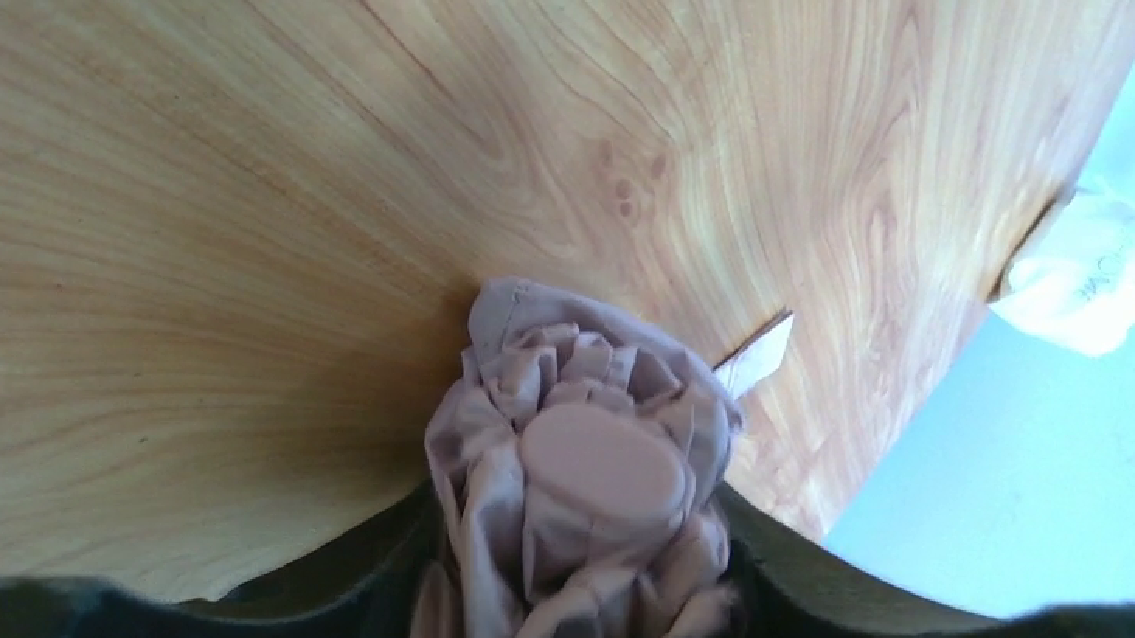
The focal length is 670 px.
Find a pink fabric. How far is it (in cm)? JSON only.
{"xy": [573, 598], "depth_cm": 8.4}
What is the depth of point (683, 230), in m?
0.164
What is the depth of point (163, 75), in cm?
7.0
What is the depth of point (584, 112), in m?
0.118
